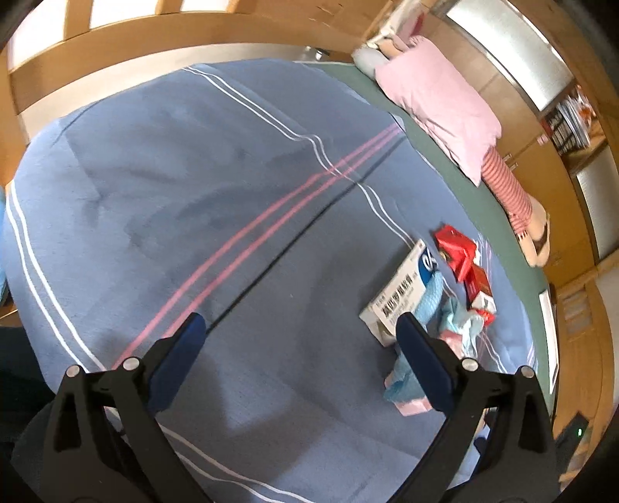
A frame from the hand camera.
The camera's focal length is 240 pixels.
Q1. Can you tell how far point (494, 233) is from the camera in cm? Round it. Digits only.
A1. 52

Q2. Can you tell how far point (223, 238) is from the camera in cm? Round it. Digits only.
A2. 18

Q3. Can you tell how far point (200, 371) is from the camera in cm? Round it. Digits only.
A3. 13

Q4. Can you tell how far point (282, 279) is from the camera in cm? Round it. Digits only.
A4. 19

